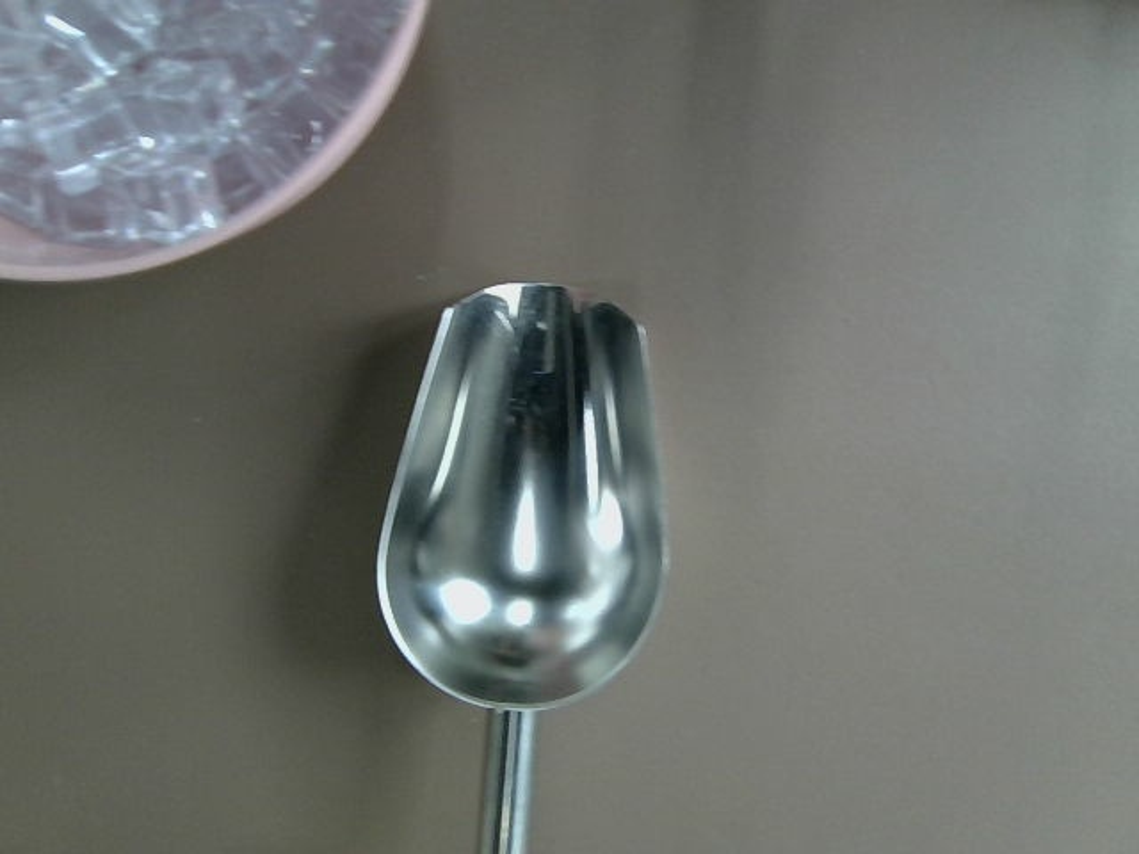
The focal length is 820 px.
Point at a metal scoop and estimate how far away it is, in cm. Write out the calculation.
Position in the image: (524, 538)
Endpoints: (382, 541), (658, 597)
Apparent size = √((658 - 382)² + (597 - 541)²) = 282 px
Physical size ≈ 9.7 cm
Distance = focal length × physical size / apparent size = 820 × 9.7 / 282 = 28.2 cm
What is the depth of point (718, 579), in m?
0.324
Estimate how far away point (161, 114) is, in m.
0.258
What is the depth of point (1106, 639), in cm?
33.2
